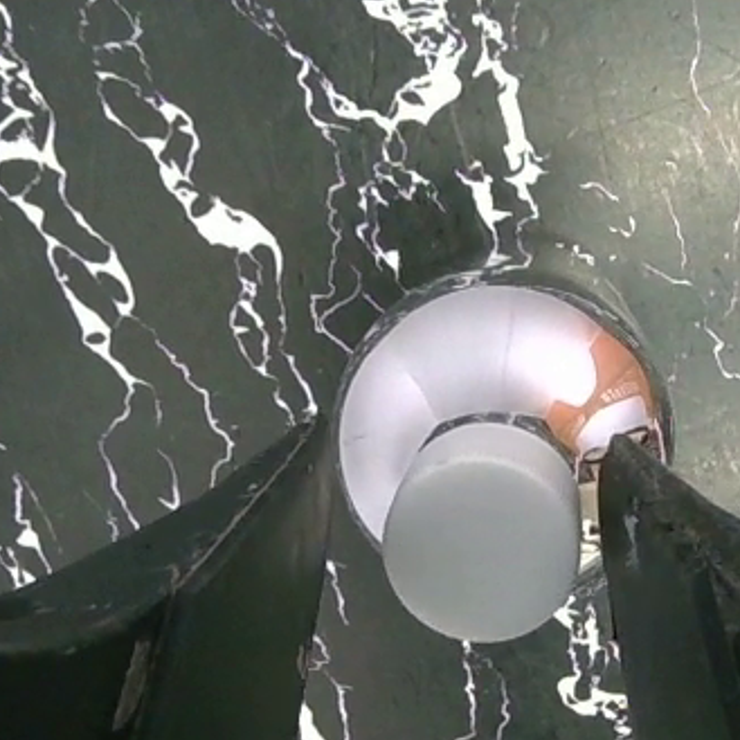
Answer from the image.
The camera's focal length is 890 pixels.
Query: Checking: how far is the white cap from my camera right now?
Result: 13.2 cm
Query: Measured side to side, is the white cap larger than 1.5 cm?
Result: yes
